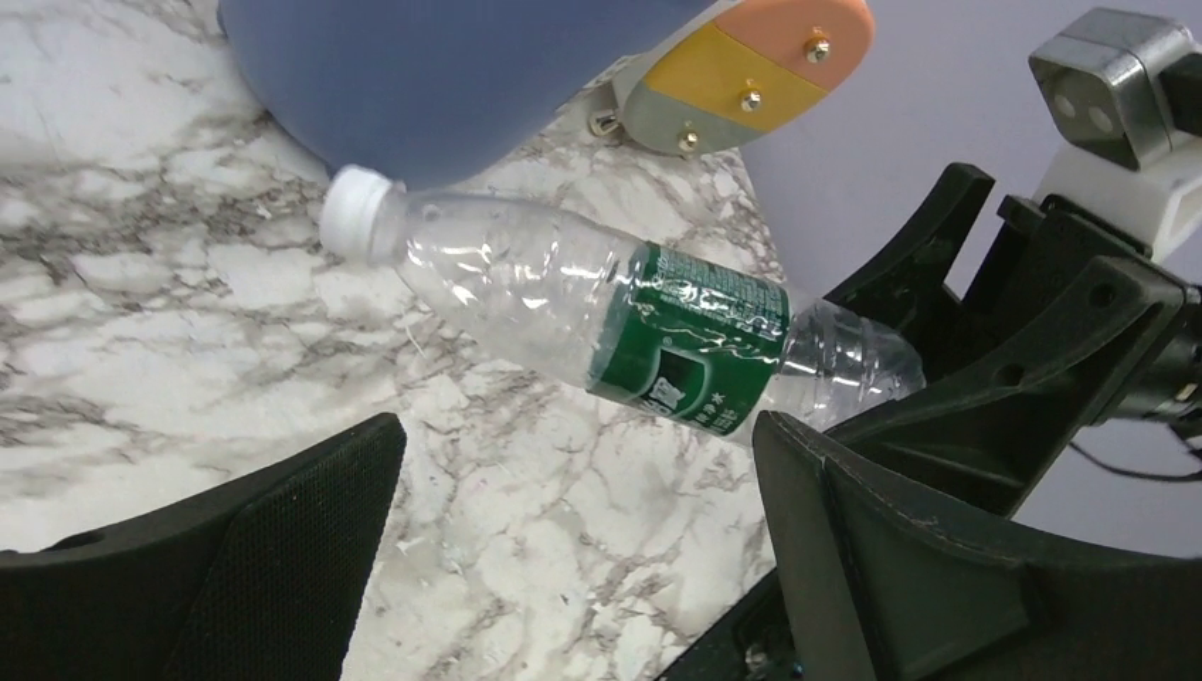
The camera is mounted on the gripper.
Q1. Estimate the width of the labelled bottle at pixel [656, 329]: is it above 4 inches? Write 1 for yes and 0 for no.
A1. 0

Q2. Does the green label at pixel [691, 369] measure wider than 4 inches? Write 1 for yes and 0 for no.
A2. 0

